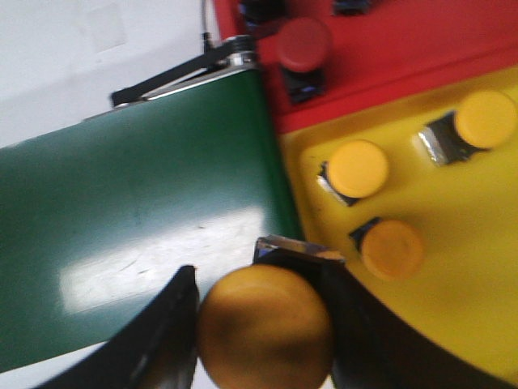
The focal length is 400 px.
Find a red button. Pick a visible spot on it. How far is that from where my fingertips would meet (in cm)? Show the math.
Where the fingertips would meet: at (266, 294), depth ≈ 11.7 cm
Red button: at (304, 36), depth ≈ 26.7 cm
Ahead = object depth - fingertip depth = 26.7 - 11.7 = 15.0 cm
Right of the fingertips ≈ 2.9 cm
Down from the fingertips ≈ -13.1 cm
Distance = sqrt(ahead^2 + right^2 + down^2) = sqrt(15.0^2 + 2.9^2 + (-13.1)^2) = 20.1 cm
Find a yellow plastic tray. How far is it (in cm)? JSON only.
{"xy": [461, 299], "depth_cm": 31.4}
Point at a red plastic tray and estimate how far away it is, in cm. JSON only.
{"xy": [410, 46], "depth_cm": 33.8}
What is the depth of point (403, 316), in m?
0.32
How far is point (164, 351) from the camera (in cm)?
7.4
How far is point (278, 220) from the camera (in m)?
0.26
